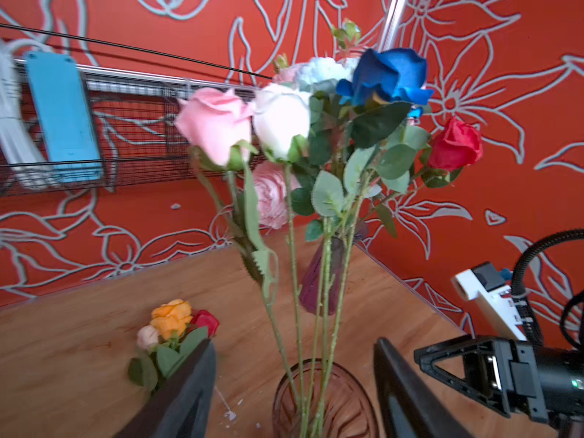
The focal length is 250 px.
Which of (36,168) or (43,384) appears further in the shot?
(43,384)

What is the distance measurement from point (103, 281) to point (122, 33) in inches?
18.05

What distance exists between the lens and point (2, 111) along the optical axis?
0.283m

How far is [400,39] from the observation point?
67.8 centimetres

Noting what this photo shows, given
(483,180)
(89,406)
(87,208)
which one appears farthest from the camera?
(483,180)

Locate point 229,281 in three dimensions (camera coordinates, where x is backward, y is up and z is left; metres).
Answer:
(-0.612, -0.142, 0.154)

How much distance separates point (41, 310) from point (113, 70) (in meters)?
0.436

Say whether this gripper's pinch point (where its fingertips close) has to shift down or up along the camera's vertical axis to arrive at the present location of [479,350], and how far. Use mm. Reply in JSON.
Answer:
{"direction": "down", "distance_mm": 84}

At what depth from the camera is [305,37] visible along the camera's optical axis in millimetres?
564

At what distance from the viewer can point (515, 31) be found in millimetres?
494

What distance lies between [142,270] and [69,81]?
403 millimetres

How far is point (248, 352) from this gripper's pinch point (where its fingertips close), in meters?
0.439

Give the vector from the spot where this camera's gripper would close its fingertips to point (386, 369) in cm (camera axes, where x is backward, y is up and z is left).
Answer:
(1.2, 0.1, -3.2)

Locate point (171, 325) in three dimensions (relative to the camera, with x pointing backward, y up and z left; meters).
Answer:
(-0.424, -0.169, 0.205)

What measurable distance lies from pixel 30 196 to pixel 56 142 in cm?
20.3

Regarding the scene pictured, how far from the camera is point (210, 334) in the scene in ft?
1.546

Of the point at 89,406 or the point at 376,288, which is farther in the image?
the point at 376,288

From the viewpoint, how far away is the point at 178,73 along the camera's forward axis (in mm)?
455

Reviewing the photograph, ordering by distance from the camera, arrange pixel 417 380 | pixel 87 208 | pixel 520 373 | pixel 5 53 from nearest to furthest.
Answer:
pixel 417 380 < pixel 520 373 < pixel 5 53 < pixel 87 208

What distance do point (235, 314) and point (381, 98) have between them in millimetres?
493

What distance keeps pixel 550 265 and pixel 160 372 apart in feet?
2.563

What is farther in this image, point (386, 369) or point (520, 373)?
point (520, 373)

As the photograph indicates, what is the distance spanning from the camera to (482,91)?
55.6cm

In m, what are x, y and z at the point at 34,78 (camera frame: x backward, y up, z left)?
(-0.303, 0.165, 0.322)

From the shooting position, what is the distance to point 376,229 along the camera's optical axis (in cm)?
85.9

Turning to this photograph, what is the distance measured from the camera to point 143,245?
23.30 inches

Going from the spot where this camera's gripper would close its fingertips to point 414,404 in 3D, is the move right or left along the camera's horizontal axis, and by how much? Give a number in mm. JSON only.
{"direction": "right", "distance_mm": 32}
